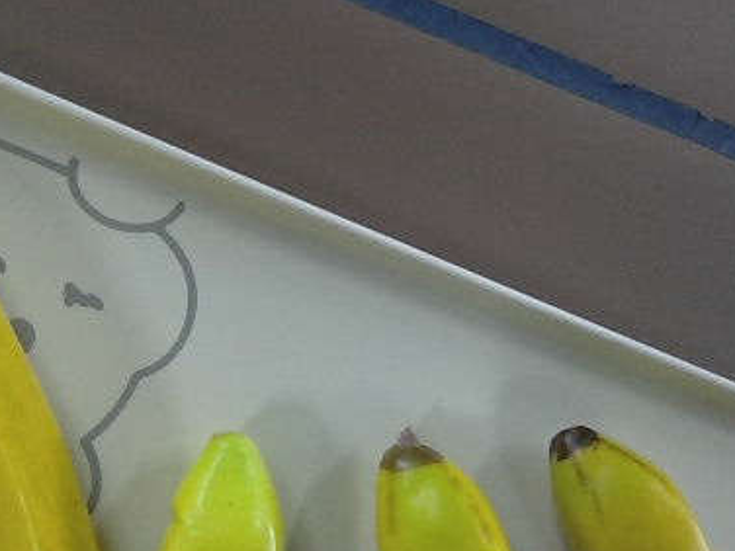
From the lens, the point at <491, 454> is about 26.3 centimeters away.
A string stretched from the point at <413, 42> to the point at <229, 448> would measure 12.5 centimeters.
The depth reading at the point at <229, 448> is 22.7 centimeters.
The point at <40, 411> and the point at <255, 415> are 5.6 centimeters apart.
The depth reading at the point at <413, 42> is 26.0 centimeters.
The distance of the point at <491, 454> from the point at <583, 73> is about 11.7 centimeters.
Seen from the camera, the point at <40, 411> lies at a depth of 21.8 centimeters.
